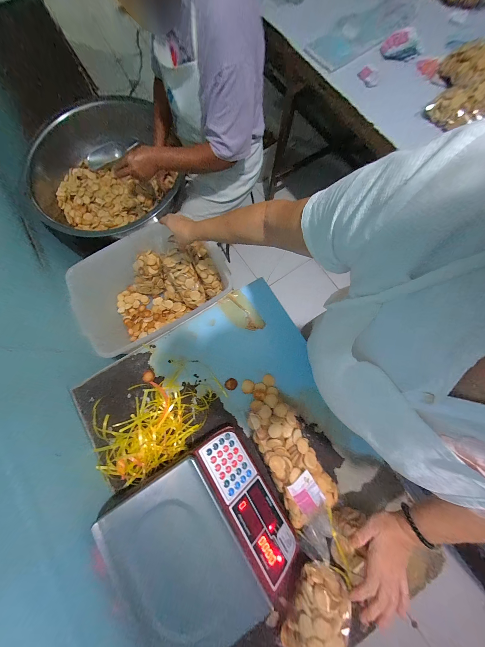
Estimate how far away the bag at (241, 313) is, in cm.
57.9
